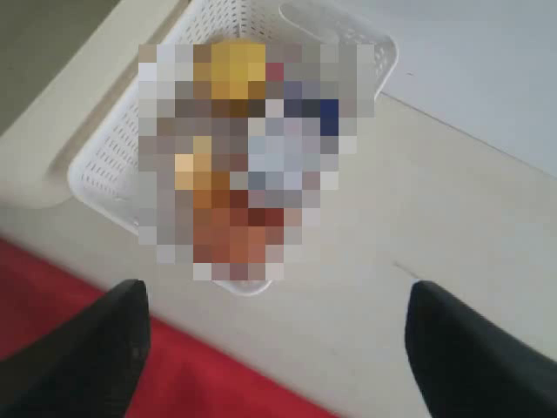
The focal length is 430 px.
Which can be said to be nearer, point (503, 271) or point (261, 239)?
point (261, 239)

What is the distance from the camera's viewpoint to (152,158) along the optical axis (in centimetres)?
36.1

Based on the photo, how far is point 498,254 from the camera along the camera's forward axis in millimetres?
372

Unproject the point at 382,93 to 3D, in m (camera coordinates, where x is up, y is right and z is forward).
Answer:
(0.091, 0.097, 0.396)

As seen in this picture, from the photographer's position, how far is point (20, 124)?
222 millimetres

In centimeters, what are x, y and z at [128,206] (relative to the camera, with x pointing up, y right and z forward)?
(-1.2, -12.1, 35.2)

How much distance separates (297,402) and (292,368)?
0.084 ft

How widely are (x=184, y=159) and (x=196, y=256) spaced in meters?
0.074

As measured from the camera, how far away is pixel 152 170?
0.359m

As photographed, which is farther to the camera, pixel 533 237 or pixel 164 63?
pixel 533 237

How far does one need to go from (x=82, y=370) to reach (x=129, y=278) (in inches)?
10.98

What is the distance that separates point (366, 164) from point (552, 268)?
18.2cm

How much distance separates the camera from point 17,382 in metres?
0.069

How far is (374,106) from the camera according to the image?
1.288ft

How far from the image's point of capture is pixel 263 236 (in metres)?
0.333

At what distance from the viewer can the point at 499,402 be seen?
7.5 cm

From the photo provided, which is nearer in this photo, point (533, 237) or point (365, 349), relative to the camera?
point (365, 349)

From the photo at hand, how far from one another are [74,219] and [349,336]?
24.2 cm

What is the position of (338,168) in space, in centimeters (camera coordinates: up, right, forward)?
(2.1, 5.5, 37.7)

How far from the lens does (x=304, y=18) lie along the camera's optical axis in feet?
1.106

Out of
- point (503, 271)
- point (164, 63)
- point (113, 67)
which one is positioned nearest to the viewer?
point (113, 67)

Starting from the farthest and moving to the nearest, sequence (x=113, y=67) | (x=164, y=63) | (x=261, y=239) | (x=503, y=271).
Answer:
(x=503, y=271), (x=261, y=239), (x=164, y=63), (x=113, y=67)

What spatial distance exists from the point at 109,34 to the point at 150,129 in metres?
0.102
